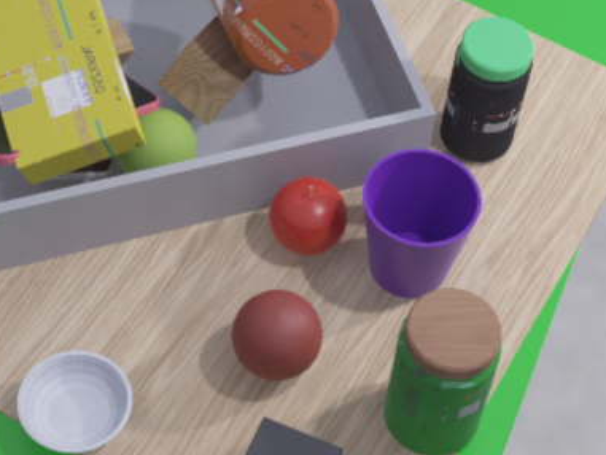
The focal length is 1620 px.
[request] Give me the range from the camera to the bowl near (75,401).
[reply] Approx. 117 cm
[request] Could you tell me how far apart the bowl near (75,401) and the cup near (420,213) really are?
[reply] Approx. 30 cm
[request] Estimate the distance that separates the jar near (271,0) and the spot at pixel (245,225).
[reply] Approx. 18 cm
